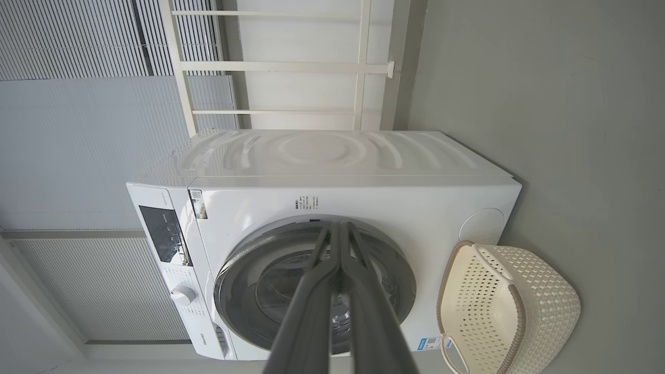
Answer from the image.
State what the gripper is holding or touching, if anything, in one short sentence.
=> The gripper does not appear to be holding anything.
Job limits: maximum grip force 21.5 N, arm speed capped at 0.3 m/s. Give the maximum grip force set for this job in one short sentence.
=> The maximum grip force is 21.5 N.
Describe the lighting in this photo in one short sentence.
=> The scene is lit by soft, muted light with no harsh shadows.
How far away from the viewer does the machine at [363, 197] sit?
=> About 18.9 inches from the camera.
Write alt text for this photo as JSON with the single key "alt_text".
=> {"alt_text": "Sideways view of a white front-loading washing machine beside a cream perforated laundry basket, with dark gripper fingers in the foreground."}
